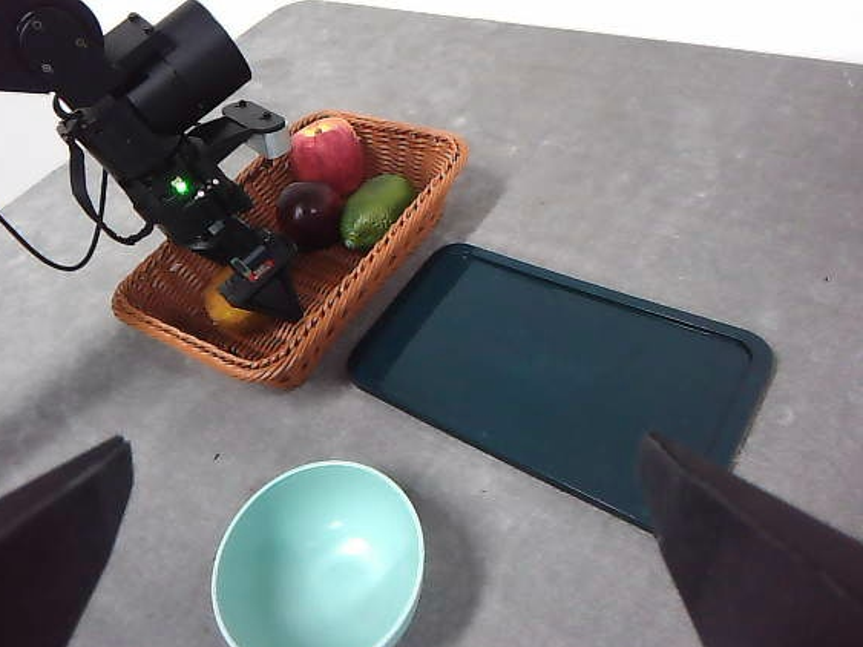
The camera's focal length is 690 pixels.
<question>Measure how far the dark teal tray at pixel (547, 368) is from the gripper's fingertips. [centimeters]</question>
<answer>Around 38.9 cm to the dark teal tray.</answer>
